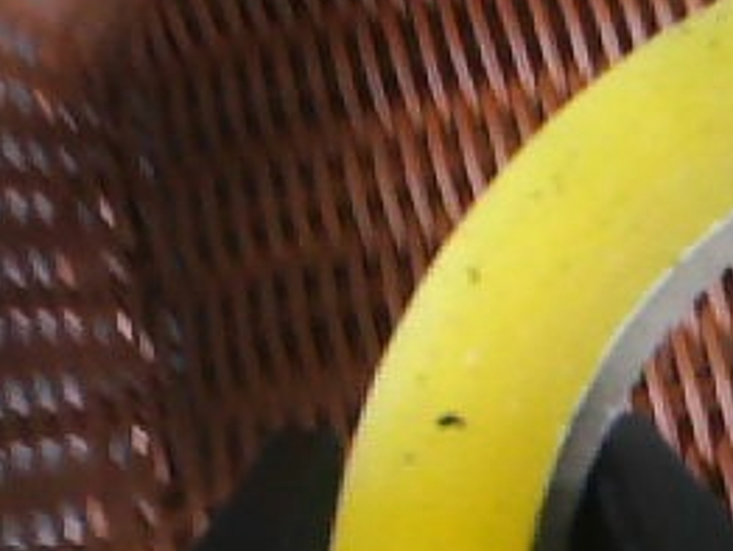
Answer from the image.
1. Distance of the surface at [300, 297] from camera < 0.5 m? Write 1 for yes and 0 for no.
1
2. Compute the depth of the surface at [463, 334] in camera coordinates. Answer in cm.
Approximately 9.5 cm.
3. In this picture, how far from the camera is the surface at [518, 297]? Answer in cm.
9.5 cm from the camera.
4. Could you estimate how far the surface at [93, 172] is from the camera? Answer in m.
The camera is 0.256 m from the surface at [93, 172].
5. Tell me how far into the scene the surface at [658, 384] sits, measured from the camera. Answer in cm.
22.9 cm, roughly.
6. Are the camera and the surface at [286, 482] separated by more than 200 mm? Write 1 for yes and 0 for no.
0
